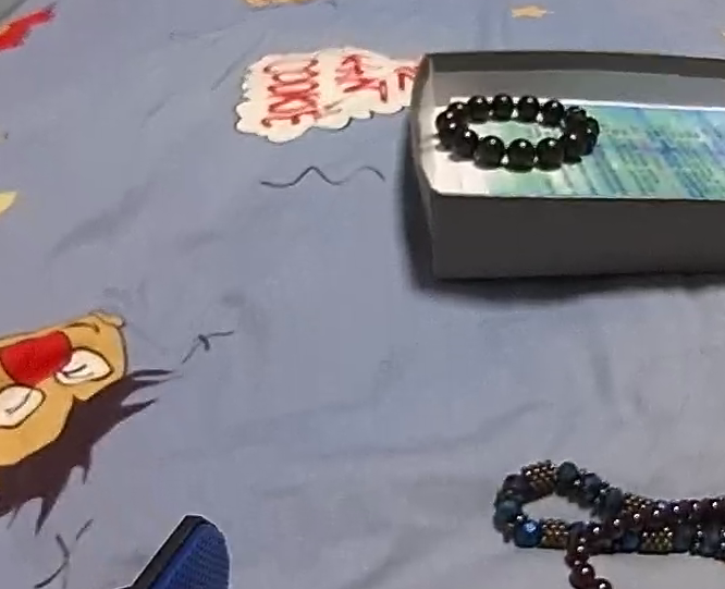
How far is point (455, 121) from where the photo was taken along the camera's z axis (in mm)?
353

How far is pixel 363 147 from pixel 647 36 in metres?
0.346

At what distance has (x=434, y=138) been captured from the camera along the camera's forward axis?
357mm

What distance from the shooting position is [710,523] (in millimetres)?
153

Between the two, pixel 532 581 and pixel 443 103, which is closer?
pixel 532 581

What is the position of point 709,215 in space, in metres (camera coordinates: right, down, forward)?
(0.127, -0.031, 0.225)

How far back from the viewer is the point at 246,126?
0.371m

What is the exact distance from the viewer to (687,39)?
52.6cm

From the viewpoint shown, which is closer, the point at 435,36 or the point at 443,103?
the point at 443,103

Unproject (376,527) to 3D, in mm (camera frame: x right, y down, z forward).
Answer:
(2, 59, 163)

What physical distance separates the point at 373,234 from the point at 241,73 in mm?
229

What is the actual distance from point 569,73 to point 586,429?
0.890ft

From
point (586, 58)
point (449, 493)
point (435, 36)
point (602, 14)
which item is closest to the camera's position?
point (449, 493)

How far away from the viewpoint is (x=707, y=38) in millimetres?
530

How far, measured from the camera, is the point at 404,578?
5.91 inches

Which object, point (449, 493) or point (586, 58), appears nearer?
point (449, 493)

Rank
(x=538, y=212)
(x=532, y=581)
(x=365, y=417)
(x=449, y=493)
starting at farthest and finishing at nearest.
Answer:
(x=538, y=212), (x=365, y=417), (x=449, y=493), (x=532, y=581)

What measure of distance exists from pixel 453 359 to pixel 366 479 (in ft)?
0.191

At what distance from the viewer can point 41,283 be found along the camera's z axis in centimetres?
26.5

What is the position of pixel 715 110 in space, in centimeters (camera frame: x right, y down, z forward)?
(22.3, -12.4, 38.0)

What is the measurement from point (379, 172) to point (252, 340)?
0.414ft

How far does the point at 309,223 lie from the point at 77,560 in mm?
175

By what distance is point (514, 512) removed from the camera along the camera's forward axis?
163mm
